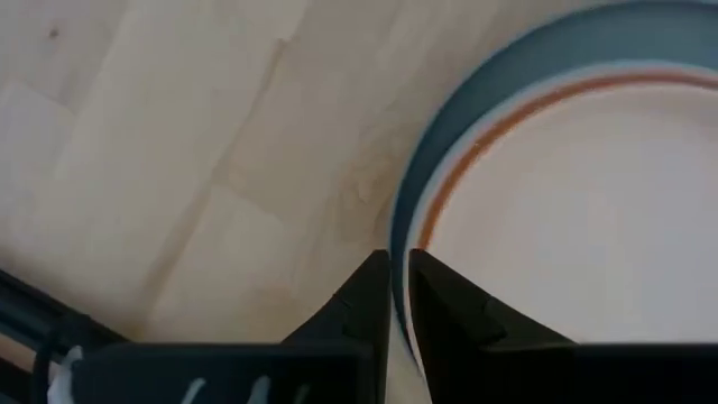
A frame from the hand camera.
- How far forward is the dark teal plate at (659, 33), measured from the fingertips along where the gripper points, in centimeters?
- 11.6 centimeters
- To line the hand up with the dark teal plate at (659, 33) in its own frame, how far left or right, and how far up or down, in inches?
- right by 5.8 inches; up by 3.0 inches
